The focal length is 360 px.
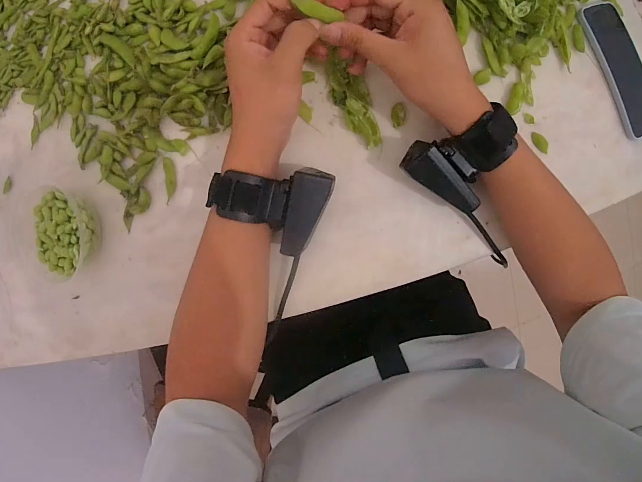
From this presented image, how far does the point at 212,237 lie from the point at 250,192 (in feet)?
0.15

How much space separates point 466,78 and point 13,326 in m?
0.60

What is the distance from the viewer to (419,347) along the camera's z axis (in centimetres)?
39.4

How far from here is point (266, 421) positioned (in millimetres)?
550

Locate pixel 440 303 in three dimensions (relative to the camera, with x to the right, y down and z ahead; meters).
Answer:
(0.155, 0.081, 0.445)

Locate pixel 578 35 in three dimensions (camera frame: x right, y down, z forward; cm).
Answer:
(28.6, -21.5, 26.9)

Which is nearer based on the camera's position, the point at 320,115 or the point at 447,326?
the point at 320,115

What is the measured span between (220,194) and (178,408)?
18.0cm

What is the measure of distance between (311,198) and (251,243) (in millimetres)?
59

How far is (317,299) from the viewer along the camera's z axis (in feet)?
1.06

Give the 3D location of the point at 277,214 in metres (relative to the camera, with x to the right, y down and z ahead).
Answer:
(-0.034, -0.021, 0.282)

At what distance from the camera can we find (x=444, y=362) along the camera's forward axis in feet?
1.22

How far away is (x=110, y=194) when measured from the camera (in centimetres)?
32.3

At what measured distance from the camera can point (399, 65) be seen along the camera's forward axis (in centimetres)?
22.1

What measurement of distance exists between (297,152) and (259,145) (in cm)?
6.4

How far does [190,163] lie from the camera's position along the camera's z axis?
0.32 meters

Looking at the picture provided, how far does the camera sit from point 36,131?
0.32 metres

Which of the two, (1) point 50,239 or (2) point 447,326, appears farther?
(2) point 447,326

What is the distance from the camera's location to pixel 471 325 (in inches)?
18.01

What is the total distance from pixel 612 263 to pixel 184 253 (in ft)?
1.35
